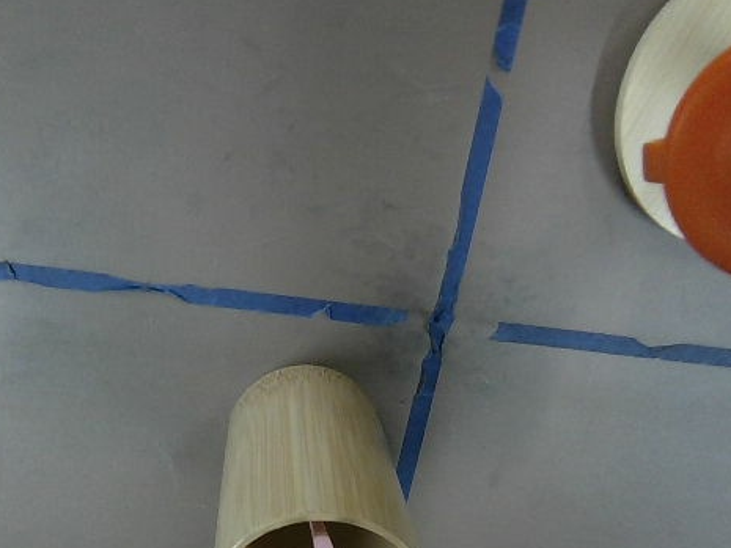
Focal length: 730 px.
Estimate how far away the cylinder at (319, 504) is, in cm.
28.3
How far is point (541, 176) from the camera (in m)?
0.332
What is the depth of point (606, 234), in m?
0.344
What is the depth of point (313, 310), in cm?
35.5
